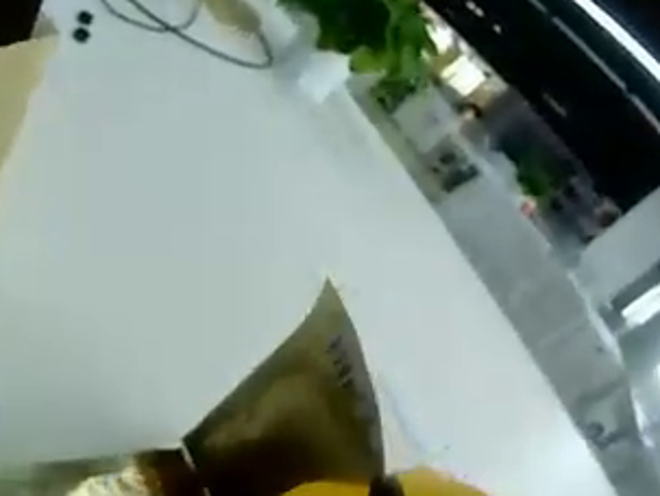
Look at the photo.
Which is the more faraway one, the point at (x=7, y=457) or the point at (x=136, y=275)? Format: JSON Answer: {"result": "point at (x=136, y=275)"}
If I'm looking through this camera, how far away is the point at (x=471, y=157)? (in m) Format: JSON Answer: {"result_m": 3.740}
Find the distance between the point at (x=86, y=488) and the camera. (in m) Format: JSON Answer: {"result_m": 0.167}
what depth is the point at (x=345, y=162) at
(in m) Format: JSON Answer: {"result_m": 0.810}
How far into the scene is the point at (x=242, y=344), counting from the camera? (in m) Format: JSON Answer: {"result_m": 0.336}
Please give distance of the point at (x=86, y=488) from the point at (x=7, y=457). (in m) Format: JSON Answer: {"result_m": 0.042}
